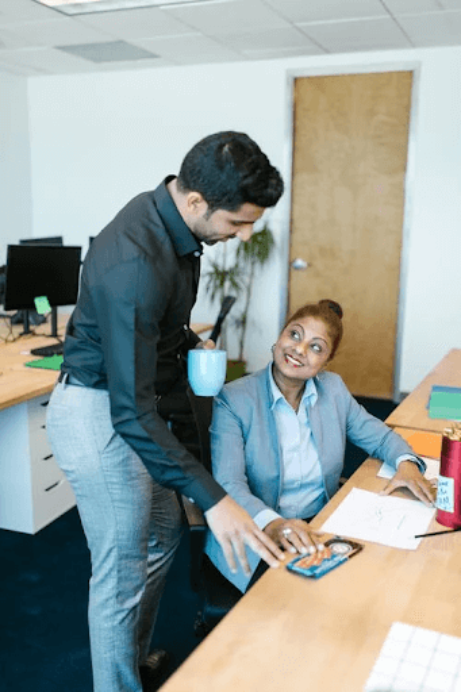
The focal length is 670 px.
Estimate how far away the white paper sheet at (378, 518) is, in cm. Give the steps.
Edges: (334, 510), (428, 529)
Physical size: about 22.5 cm
Size in pixels = sqrt((428 - 334)^2 + (529 - 510)^2) = 96 px
Distance from the camera = focal length * physical size / size in pixels = 670 * 22.5 / 96 = 157.0 cm
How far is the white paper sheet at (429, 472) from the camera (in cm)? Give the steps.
Edges: (379, 468), (439, 469)
Physical size: about 16.9 cm
Size in pixels = sqrt((439 - 379)^2 + (469 - 468)^2) = 60 px
Distance from the camera = focal length * physical size / size in pixels = 670 * 16.9 / 60 = 188.7 cm
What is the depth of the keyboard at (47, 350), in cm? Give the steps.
Edges: (31, 354), (63, 345)
Physical size: about 17.5 cm
Size in pixels = sqrt((63 - 31)^2 + (354 - 345)^2) = 33 px
Distance from the camera = focal length * physical size / size in pixels = 670 * 17.5 / 33 = 355.3 cm
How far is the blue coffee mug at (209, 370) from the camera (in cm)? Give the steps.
Edges: (206, 349), (206, 397)
Physical size: about 12.9 cm
Size in pixels = 397 - 349 = 48 px
Distance from the camera = focal length * physical size / size in pixels = 670 * 12.9 / 48 = 180.1 cm
